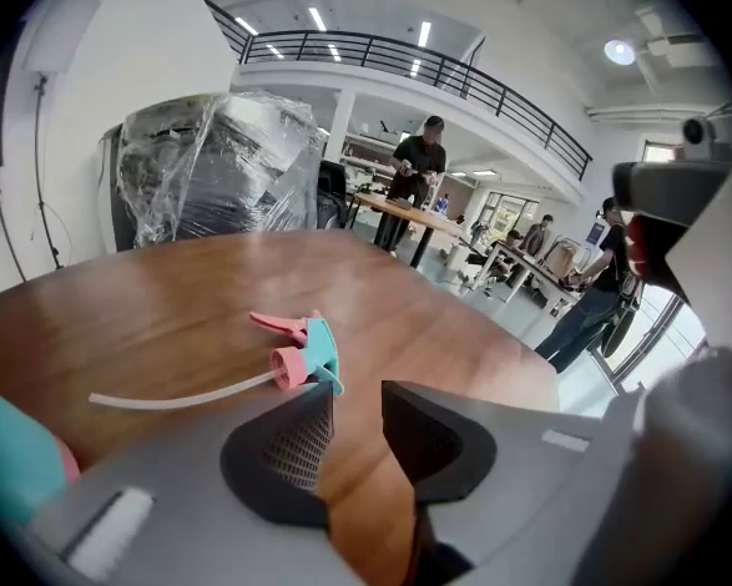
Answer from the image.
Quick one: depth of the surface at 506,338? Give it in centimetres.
Roughly 29.1 cm from the viewpoint.
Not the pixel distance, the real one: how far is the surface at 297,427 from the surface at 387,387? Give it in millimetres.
I get 50 mm.
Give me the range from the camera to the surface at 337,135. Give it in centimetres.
Roughly 270.3 cm from the viewpoint.
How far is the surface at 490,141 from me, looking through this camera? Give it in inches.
97.0 in from the camera.
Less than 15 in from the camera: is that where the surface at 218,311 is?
yes
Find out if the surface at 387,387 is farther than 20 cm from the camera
no
